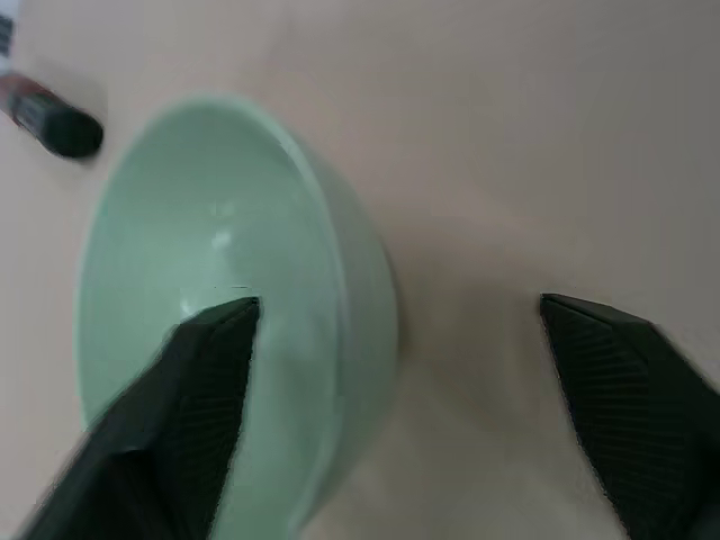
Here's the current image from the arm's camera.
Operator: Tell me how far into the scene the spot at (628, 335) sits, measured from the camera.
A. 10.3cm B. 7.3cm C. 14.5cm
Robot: B. 7.3cm
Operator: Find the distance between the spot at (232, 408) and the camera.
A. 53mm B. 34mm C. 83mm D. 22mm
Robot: C. 83mm
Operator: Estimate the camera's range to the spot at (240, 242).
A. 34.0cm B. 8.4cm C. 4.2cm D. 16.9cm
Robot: D. 16.9cm
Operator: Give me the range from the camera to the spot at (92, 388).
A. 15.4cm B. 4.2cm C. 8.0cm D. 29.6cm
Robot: A. 15.4cm
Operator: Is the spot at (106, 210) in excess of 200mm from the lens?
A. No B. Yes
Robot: A. No
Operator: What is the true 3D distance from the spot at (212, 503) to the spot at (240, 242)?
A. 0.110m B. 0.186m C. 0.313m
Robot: A. 0.110m
